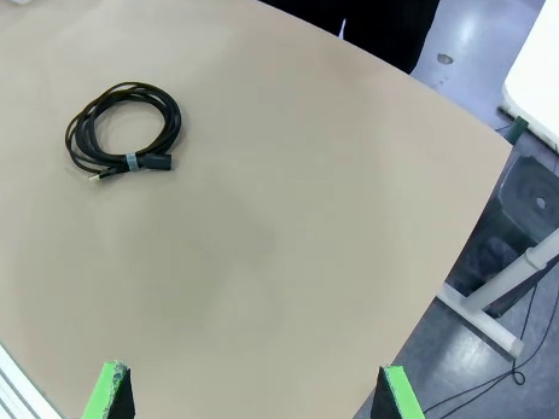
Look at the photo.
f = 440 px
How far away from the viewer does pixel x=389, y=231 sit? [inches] Approx. 18.6 in
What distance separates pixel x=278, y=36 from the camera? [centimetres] Approx. 61.3 cm
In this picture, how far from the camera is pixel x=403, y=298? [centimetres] Approx. 43.7 cm
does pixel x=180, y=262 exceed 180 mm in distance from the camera Yes
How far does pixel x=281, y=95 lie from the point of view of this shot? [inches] Approx. 21.9 in
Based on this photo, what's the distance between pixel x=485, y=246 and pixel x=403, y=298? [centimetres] Approx. 86.9 cm
